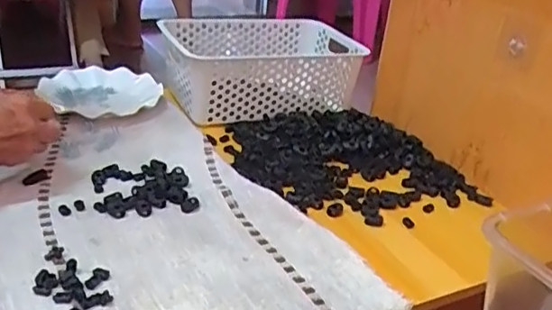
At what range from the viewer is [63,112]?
0.803m

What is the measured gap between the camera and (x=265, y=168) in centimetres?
74.1

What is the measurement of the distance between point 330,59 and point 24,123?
464 mm

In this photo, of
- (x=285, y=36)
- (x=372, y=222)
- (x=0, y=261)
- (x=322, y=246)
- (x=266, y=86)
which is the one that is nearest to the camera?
(x=0, y=261)

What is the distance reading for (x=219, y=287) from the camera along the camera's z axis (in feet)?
1.791

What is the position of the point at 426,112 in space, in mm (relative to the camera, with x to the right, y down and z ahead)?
(217, -62, 839)

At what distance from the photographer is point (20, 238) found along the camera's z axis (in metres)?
0.575

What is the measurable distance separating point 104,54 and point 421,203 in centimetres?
172.1

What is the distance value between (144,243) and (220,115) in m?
0.297

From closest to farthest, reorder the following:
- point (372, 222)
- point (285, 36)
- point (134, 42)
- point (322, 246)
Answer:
point (322, 246)
point (372, 222)
point (285, 36)
point (134, 42)

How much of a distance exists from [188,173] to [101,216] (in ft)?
0.411

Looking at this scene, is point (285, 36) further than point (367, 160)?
Yes

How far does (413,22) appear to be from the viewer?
0.813 meters

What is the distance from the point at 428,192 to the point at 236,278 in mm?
311

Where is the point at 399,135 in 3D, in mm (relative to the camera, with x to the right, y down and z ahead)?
(178, -28, 837)

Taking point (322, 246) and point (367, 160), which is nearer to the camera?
point (322, 246)

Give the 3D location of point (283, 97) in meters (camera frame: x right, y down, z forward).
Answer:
(0.012, -0.088, 0.889)

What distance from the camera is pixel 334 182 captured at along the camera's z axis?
0.743 meters

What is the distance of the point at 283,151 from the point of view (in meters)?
0.779

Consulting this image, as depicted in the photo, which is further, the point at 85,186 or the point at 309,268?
the point at 85,186

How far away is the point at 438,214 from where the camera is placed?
712 millimetres

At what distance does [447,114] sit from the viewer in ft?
2.647

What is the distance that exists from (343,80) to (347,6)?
6.289 ft
